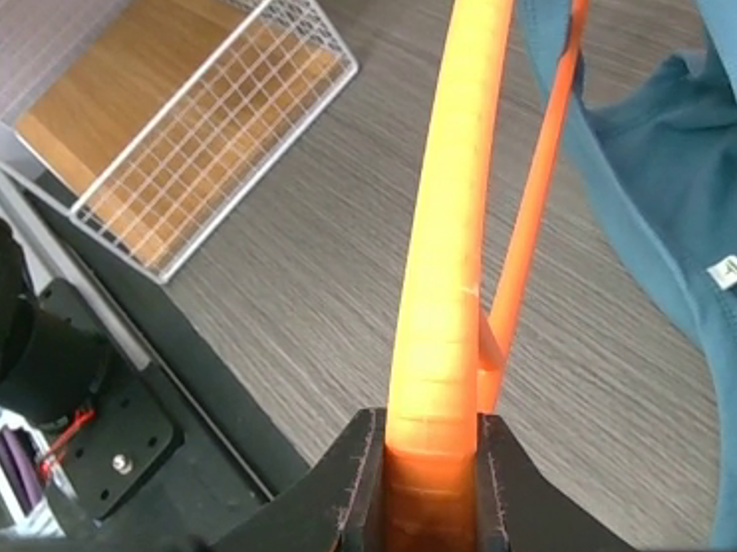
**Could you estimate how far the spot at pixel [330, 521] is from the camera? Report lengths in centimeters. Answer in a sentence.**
The spot at pixel [330, 521] lies at roughly 8.9cm from the camera.

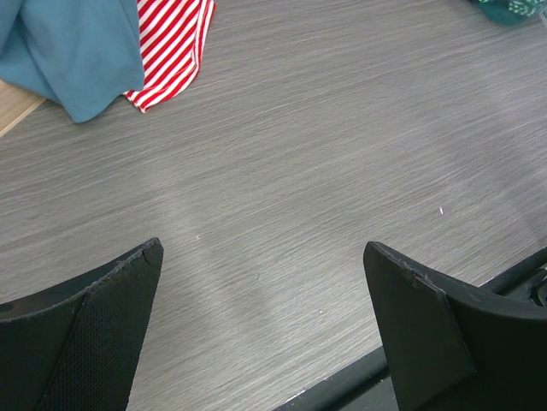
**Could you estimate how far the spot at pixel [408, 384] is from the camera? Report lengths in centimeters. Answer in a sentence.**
The spot at pixel [408, 384] lies at roughly 10.6cm from the camera.

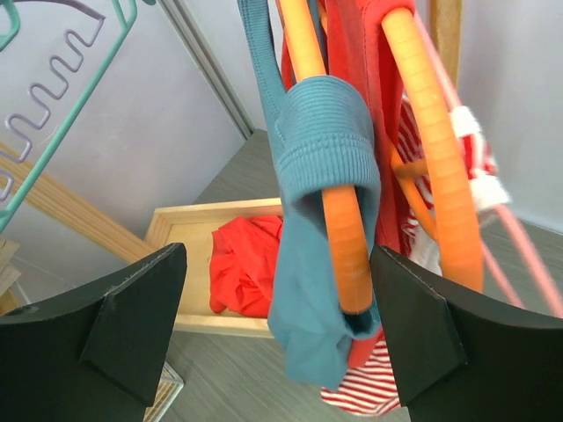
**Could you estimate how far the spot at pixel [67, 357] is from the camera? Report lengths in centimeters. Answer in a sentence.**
The spot at pixel [67, 357] lies at roughly 6.9cm from the camera.

